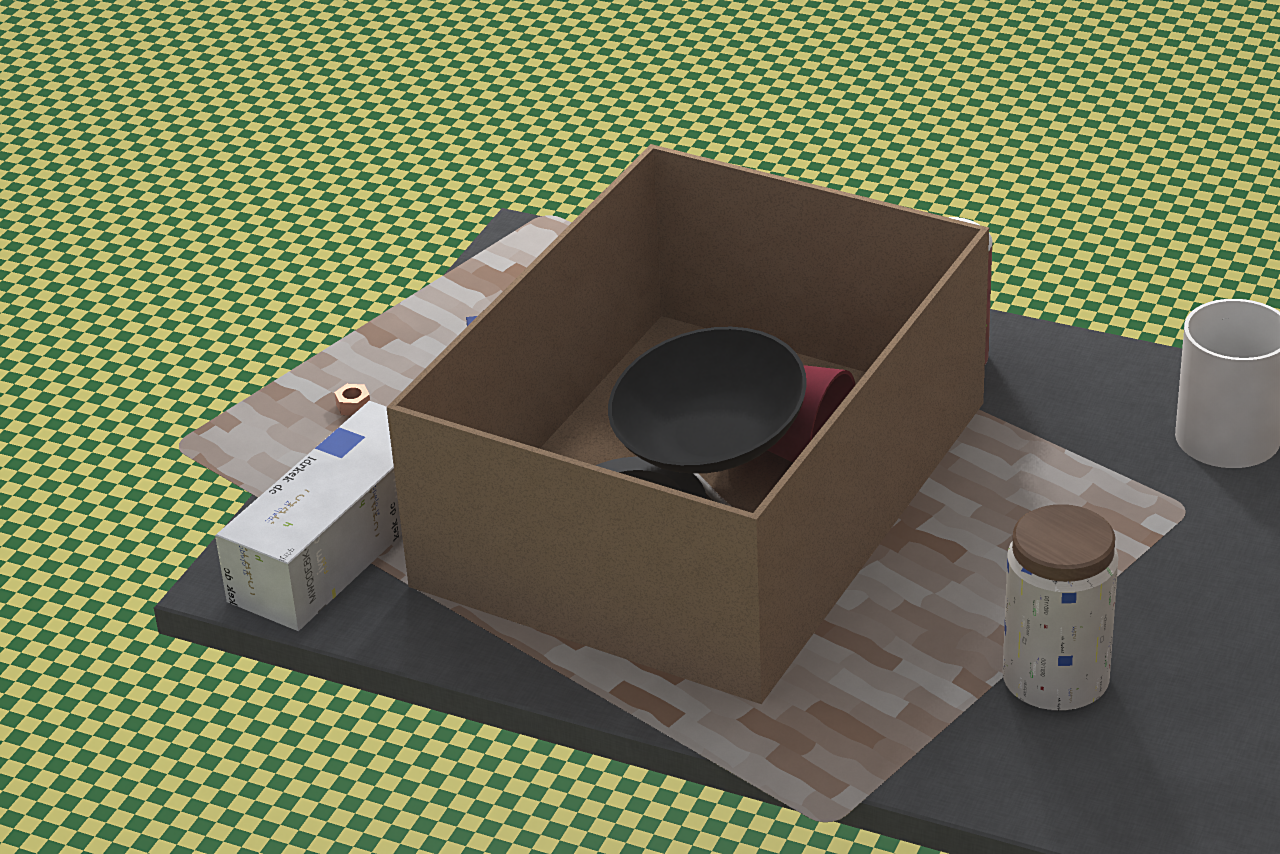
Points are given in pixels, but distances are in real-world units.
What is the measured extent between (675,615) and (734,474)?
243 mm

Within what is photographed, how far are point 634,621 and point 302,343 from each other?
63.42 inches

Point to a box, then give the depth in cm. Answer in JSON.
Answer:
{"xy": [315, 525], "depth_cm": 211.0}

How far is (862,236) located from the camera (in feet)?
7.424

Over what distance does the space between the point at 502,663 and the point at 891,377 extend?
14.00 inches

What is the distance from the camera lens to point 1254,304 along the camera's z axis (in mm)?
2220

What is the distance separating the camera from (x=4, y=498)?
3354mm

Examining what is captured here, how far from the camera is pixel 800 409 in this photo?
218.7cm

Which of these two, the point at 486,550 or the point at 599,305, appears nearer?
the point at 486,550

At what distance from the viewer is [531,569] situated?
6.795 feet

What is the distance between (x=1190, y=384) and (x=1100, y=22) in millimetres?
2035

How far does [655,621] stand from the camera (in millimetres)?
2036

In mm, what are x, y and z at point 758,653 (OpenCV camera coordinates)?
(84, 160, 2001)

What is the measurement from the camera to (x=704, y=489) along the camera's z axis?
218.7 centimetres

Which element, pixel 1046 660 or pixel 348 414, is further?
pixel 348 414

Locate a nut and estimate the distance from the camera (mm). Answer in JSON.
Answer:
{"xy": [351, 398], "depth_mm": 2345}

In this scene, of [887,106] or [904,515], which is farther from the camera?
[887,106]

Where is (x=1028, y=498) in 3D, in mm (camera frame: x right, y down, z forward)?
(302, 56, 2203)

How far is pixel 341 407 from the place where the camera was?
2326 millimetres
